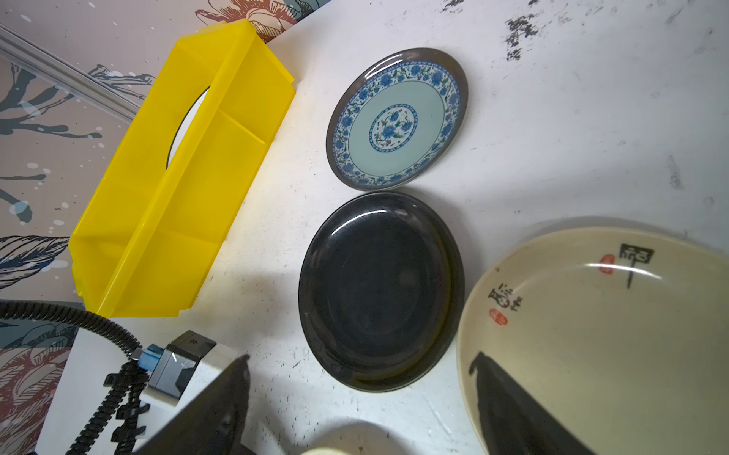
By how much should the gripper move forward to bring its tips level with the yellow plastic bin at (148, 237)? (Unit: millimetres) -> 183 mm
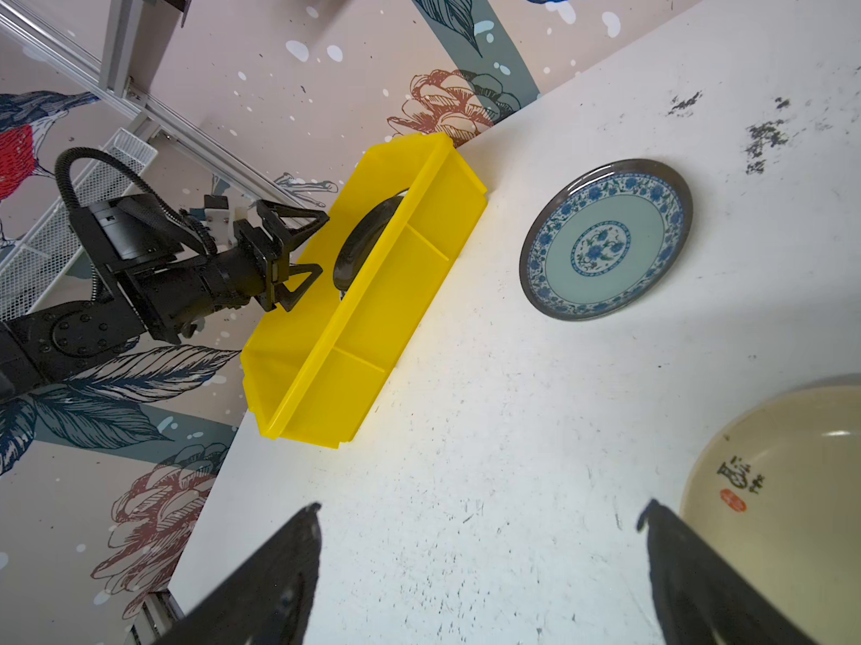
By how much should the gripper move forward to bring its tips level with the yellow bin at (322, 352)? (Unit: millimetres) -> 259 mm
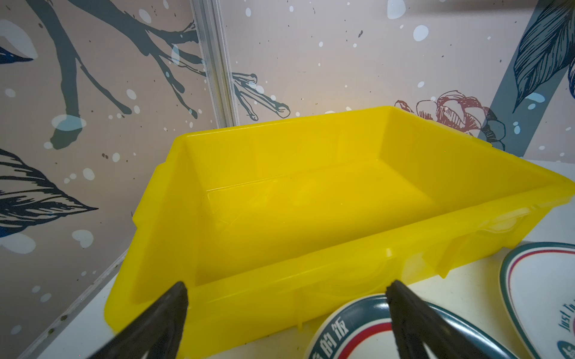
By how much should the gripper move forward to bring its tips level with the lettered plate at (524, 275)? (Unit: millimetres) -> 73 mm
